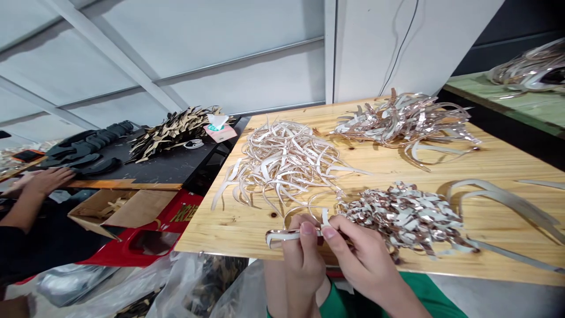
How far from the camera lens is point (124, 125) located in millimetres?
988

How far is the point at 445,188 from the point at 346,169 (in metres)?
0.189

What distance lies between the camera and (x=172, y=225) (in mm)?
612

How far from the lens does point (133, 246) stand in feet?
3.393

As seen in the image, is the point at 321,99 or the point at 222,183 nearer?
the point at 222,183

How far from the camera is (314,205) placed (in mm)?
306

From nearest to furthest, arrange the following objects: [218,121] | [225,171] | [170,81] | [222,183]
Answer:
[222,183]
[225,171]
[218,121]
[170,81]

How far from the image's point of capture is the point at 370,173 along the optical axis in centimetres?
34.8

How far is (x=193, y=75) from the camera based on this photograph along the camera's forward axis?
699mm

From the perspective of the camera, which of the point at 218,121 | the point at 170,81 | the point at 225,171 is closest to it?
the point at 225,171

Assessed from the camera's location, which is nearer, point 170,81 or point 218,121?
point 218,121

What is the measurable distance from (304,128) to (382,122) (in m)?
0.263

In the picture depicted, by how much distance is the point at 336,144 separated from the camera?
0.456m

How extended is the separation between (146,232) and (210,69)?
1498 millimetres

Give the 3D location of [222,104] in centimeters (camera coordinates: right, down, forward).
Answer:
(-33.9, -40.3, 76.9)

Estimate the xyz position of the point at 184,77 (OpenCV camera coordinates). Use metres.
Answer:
(-0.502, -0.556, 0.707)

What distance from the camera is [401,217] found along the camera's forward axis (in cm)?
18.9

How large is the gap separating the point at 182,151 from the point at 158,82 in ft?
1.770

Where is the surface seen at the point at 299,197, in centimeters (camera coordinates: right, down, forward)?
(3.7, 12.3, 33.5)

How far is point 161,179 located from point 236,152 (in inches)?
10.74

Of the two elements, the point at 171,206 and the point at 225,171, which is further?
the point at 171,206

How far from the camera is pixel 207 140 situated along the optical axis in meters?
0.634

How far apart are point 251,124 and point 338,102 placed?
1.546ft
